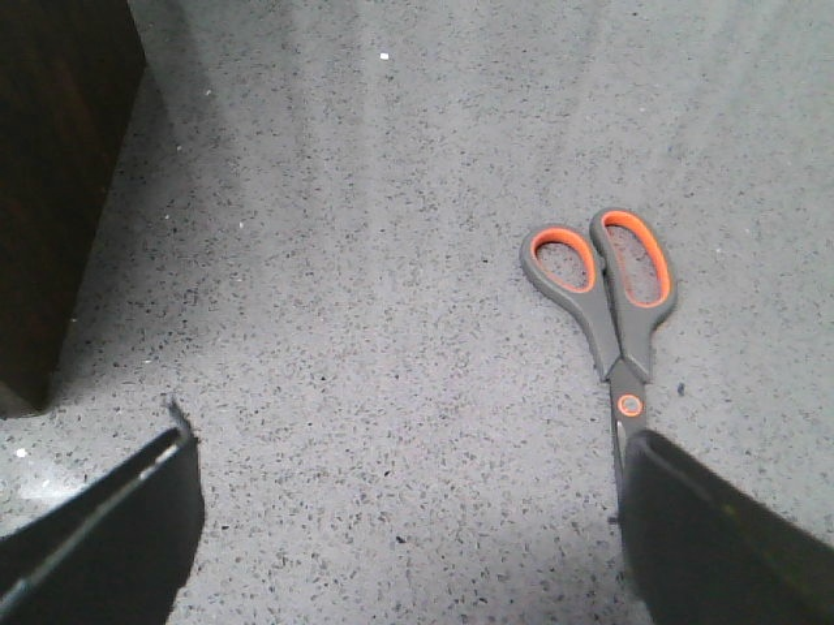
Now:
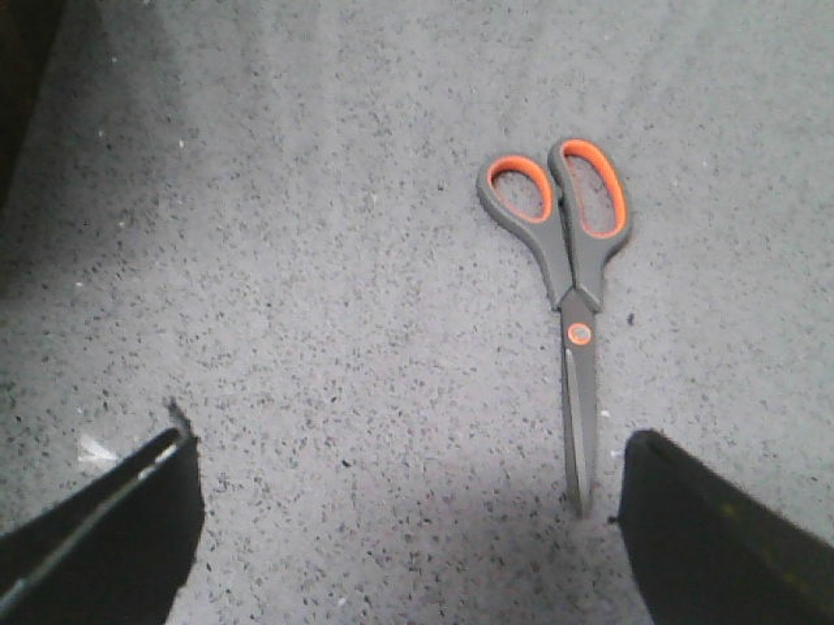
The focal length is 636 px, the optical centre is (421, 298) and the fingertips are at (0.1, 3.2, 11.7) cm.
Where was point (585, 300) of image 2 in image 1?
[633, 370]
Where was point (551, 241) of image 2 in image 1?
[597, 311]
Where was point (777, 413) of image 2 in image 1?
out of view
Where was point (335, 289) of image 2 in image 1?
[386, 362]
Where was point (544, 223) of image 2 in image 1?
[588, 293]
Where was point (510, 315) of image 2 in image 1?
[558, 386]
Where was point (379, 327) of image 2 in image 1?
[429, 399]
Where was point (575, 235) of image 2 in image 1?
[620, 304]
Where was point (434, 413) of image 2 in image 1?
[486, 487]
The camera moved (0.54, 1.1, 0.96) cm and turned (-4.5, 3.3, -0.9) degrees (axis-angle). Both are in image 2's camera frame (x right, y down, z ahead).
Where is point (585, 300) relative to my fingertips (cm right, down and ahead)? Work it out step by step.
Match in image 1: (633, 370)
Lens distortion: small
Corrected for the turn = (633, 370) rotated by (4.5, -3.3, 0.9) degrees = (591, 322)
Disparity in y = 322 - 300 = 22 px
Pixels from centre = 322 - 298 = 24 px
Depth = (focal length * move down - pixels from centre * move ahead) / disparity = (636 * 1.1 - 24 * 0.96) / 22 = (699.6 - 23.04) / 22 = 676.56 / 22 = 30.8 cm
Right of the camera = (x - centre x) * depth / focal length = (585 - 421) * 30.8 / 636 = 7.9 cm
Down from the camera = (y - centre y) * depth / focal length = (300 - 298) * 30.8 / 636 = 0.1 cm
Offset = (right, down, depth) - fingertips = (7.9, 0.1, 30.8) - (0.1, 3.2, 11.7) = (7.8, -3.1, 19.1) cm
Between the fingers? no
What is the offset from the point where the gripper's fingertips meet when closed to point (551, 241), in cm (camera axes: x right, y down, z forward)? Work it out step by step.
Match in image 1: (597, 311)
Lens distortion: small
Corrected for the turn = (597, 311) rotated by (4.5, -3.3, 0.9) degrees = (558, 264)
Disparity in y = 264 - 241 = 23 px
Pixels from centre = 264 - 298 = -34 px
Depth = (focal length * move down - pixels from centre * move ahead) / disparity = (636 * 1.1 - (-34) * 0.96) / 23 = (699.6 - (-32.64)) / 23 = 732.24 / 23 = 31.8 cm
Right of the camera = (x - centre x) * depth / focal length = (551 - 421) * 31.8 / 636 = 6.5 cm
Down from the camera = (y - centre y) * depth / focal length = (241 - 298) * 31.8 / 636 = -2.9 cm
Offset = (right, down, depth) - fingertips = (6.5, -2.9, 31.8) - (0.1, 3.2, 11.7) = (6.4, -6.1, 20.1) cm
Between the fingers? no
